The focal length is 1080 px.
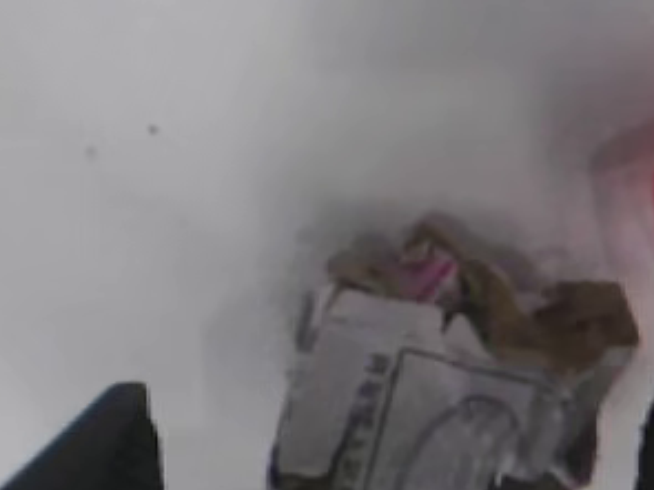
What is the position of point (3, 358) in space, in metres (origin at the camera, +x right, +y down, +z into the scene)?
(-0.041, 0.014, 0.144)

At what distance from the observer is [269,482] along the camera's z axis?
0.119 m

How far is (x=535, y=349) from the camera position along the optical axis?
0.375 ft

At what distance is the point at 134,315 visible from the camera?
140mm

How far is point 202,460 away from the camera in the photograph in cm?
15.0

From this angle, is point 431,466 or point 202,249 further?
point 202,249

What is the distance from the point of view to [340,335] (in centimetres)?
12.1

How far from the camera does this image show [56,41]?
124mm

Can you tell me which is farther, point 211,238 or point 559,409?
point 211,238

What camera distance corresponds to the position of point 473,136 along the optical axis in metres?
0.125

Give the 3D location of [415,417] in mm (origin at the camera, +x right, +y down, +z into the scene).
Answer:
(9, 18, 114)

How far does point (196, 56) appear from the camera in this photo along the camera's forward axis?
4.85 inches

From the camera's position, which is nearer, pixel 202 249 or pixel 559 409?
pixel 559 409

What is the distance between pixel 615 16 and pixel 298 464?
0.059 metres

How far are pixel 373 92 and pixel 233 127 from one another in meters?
0.017

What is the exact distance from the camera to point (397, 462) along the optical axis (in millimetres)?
114

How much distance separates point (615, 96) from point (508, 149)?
0.014m

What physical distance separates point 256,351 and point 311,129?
32 mm

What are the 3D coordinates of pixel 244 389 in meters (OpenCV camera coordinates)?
(-0.011, 0.019, 0.144)

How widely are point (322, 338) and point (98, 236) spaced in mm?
32
